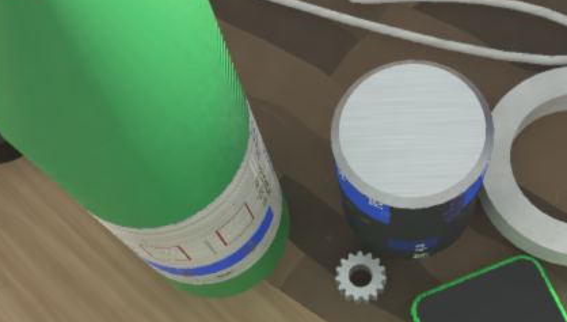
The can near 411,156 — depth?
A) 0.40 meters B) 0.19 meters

A)

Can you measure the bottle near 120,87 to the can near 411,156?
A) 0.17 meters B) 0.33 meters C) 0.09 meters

A)

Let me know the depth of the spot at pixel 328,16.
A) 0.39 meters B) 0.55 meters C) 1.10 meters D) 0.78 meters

B)

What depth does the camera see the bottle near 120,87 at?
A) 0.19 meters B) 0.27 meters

B)

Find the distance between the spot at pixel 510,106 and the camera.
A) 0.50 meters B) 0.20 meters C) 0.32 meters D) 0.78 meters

A)

